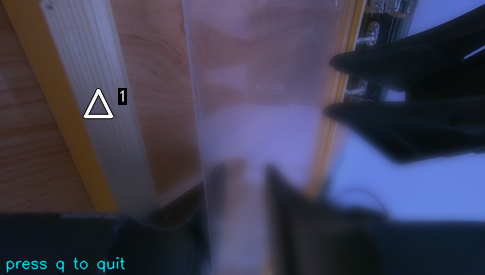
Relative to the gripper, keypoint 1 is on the left.
